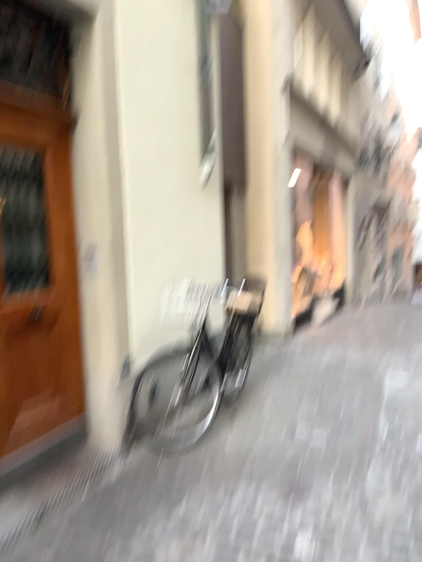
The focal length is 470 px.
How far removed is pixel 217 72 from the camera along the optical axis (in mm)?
4566

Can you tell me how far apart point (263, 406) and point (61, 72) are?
3.05 m

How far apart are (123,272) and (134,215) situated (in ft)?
1.49

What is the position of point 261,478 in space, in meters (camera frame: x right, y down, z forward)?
(0.31, 1.23, 2.91)

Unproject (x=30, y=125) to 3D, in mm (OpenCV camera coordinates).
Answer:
(-1055, -900, 2740)

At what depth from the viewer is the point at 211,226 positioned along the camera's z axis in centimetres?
459

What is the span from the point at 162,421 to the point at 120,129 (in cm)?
223

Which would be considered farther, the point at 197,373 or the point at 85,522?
the point at 197,373

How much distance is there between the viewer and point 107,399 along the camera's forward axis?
3127 millimetres

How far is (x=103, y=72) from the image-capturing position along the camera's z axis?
2.97 m

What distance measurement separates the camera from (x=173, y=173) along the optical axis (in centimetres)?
386

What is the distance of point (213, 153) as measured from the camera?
14.9ft

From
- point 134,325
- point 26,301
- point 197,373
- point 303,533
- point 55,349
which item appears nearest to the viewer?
point 303,533

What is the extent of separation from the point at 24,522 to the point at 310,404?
2.50m

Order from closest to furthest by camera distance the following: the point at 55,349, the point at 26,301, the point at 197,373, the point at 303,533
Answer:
1. the point at 303,533
2. the point at 26,301
3. the point at 55,349
4. the point at 197,373

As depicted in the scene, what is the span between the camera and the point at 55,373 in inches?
120

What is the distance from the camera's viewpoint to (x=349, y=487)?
280 centimetres

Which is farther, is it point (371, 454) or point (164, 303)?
point (164, 303)

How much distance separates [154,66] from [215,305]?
2.18m

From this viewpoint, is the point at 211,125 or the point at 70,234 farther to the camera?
the point at 211,125

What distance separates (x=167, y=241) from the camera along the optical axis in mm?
3752

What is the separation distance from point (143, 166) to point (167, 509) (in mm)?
2265

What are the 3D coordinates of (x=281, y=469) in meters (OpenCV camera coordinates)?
(0.45, 1.22, 3.02)
